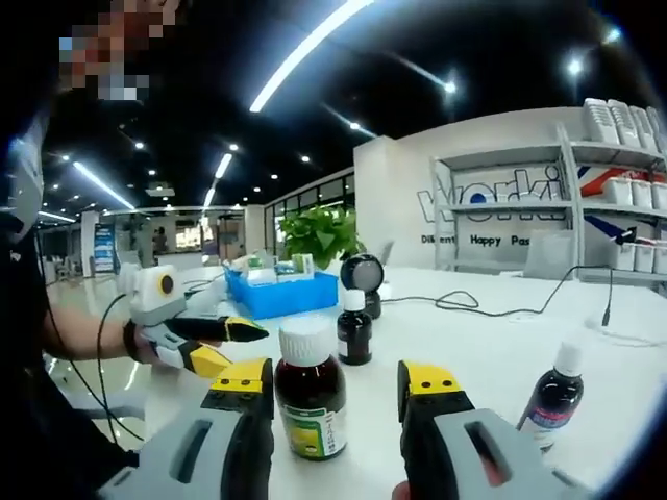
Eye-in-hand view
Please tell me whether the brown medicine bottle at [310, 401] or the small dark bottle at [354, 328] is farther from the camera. The farther one is the small dark bottle.
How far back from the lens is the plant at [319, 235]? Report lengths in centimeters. Around 78 centimeters.
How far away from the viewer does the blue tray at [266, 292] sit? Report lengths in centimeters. 45 centimeters or so.
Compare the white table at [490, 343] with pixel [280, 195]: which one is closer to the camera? the white table at [490, 343]
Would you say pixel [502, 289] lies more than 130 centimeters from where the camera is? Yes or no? No.
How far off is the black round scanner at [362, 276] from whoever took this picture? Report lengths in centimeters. Depth: 45 centimeters.
